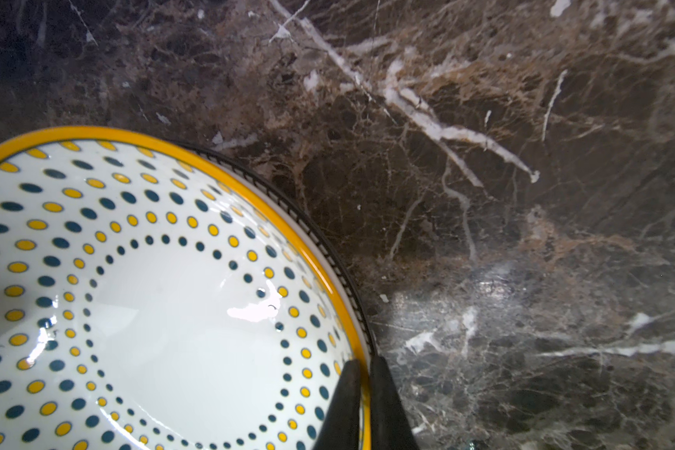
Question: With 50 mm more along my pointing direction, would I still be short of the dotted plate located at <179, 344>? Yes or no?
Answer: no

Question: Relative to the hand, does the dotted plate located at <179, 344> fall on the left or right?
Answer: left

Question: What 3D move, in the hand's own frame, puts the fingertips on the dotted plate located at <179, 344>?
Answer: 100 mm to the left / 31 mm down / 38 mm forward

